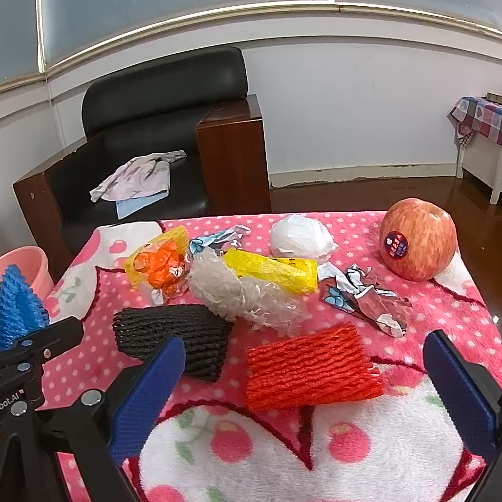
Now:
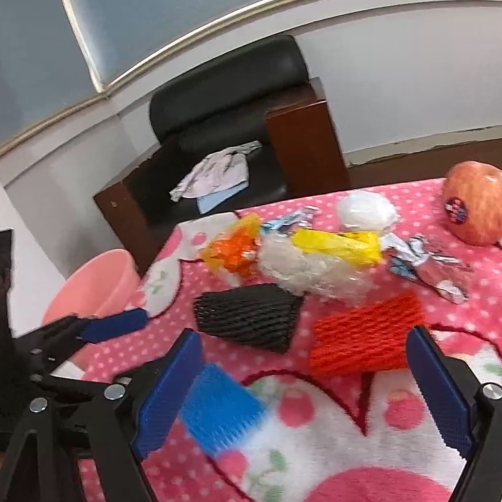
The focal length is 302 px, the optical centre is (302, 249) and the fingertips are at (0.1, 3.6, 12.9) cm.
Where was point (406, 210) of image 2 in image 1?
[340, 240]
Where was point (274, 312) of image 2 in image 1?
[204, 337]
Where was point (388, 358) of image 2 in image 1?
[331, 392]
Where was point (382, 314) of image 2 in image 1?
[320, 345]
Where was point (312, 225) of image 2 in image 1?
[242, 246]
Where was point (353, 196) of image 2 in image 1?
[290, 220]
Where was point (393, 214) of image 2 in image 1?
[331, 243]
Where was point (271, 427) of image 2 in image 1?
[205, 462]
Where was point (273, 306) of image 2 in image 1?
[202, 330]
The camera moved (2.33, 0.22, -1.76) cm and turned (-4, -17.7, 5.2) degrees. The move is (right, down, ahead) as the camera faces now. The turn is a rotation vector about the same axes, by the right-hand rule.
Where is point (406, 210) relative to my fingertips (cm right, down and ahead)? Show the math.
In image 1: (340, 240)
Lens distortion: too large to triangulate
Depth by eye ≈ 32.9 cm
Right of the camera ≈ 11.8 cm
Down from the camera ≈ -4.4 cm
From the fingertips = (right, down, depth) - fingertips = (11.8, -4.4, 32.9) - (0.1, 3.6, 12.9) = (11.7, -8.0, 20.0) cm
Between the fingers? no
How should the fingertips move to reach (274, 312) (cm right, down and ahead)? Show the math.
In image 1: (204, 337)
Lens distortion: too large to triangulate
Depth by eye ≈ 25.0 cm
Right of the camera ≈ -2.3 cm
Down from the camera ≈ 5.4 cm
From the fingertips = (right, down, depth) - fingertips = (-2.3, 5.4, 25.0) - (0.1, 3.6, 12.9) = (-2.4, 1.8, 12.1) cm
Between the fingers? no
